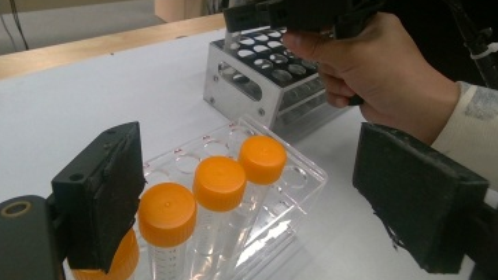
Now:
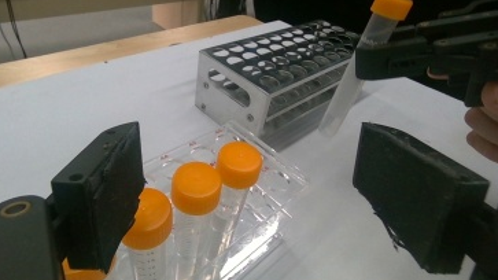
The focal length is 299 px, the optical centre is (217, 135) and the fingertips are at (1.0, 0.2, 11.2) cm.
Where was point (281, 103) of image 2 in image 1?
[293, 98]
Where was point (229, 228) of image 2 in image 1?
[247, 225]
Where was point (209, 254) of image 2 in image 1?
[224, 251]
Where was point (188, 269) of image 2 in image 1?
[203, 266]
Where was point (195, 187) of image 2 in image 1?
[219, 182]
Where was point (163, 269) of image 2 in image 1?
[182, 267]
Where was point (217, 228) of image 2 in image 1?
[235, 225]
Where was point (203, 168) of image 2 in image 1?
[227, 162]
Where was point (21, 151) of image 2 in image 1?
[28, 144]
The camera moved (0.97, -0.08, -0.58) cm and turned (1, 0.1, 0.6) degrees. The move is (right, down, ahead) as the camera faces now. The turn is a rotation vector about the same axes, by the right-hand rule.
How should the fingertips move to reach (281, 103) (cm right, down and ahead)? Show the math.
In image 1: (293, 98)
Lens distortion: small
Corrected for the turn = (293, 98) rotated by (-1, -0.1, -0.6) degrees = (292, 103)
Disparity in x = 292 - 281 = 11 px
Pixels from centre = 292 - 217 = 75 px
Depth = (focal length * move right - pixels from centre * move ahead) / disparity = (299 * 0.97 - 75 * (-0.58)) / 11 = (290.03 - (-43.5)) / 11 = 333.53 / 11 = 30.3 cm
Right of the camera = (x - centre x) * depth / focal length = (281 - 217) * 30.3 / 299 = 6.5 cm
Down from the camera = (y - centre y) * depth / focal length = (103 - 135) * 30.3 / 299 = -3.2 cm
From the fingertips = (right, down, depth) - fingertips = (6.5, -3.2, 30.3) - (1.0, 0.2, 11.2) = (5.5, -3.4, 19.1) cm
Between the fingers? no
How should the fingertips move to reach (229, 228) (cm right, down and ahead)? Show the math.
In image 1: (247, 225)
Lens distortion: small
Corrected for the turn = (247, 225) rotated by (-1, -0.1, -0.6) degrees = (248, 230)
Disparity in x = 248 - 229 = 19 px
Pixels from centre = 248 - 217 = 31 px
Depth = (focal length * move right - pixels from centre * move ahead) / disparity = (299 * 0.97 - 31 * (-0.58)) / 19 = (290.03 - (-17.98)) / 19 = 308.01 / 19 = 16.2 cm
Right of the camera = (x - centre x) * depth / focal length = (229 - 217) * 16.2 / 299 = 0.7 cm
Down from the camera = (y - centre y) * depth / focal length = (228 - 135) * 16.2 / 299 = 5.0 cm
From the fingertips = (right, down, depth) - fingertips = (0.7, 5.0, 16.2) - (1.0, 0.2, 11.2) = (-0.3, 4.8, 5.0) cm
Between the fingers? no
